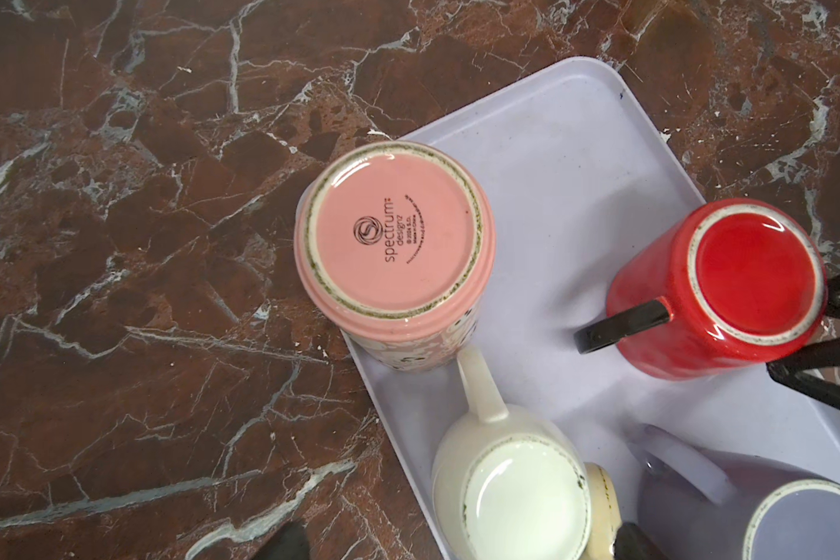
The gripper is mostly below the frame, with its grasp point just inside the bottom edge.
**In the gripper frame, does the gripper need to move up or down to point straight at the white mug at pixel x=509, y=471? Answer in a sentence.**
To aim directly at the white mug at pixel x=509, y=471, the end effector must shift, in its own frame, down.

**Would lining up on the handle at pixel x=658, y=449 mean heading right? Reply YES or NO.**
YES

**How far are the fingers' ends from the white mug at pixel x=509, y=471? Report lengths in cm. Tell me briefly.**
About 6.9 cm from the white mug at pixel x=509, y=471.

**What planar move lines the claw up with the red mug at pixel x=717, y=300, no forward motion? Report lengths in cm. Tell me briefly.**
Roughly 13.0 cm to the right and 0.7 cm up.

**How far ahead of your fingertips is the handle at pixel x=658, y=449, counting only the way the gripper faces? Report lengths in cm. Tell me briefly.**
Roughly 9.9 cm ahead of the tips.

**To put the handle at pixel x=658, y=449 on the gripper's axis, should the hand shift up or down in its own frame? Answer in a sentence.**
In gripper coordinates, the vertical direction toward the handle at pixel x=658, y=449 is down.

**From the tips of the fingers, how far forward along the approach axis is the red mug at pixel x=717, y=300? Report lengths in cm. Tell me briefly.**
Approximately 12.2 cm.

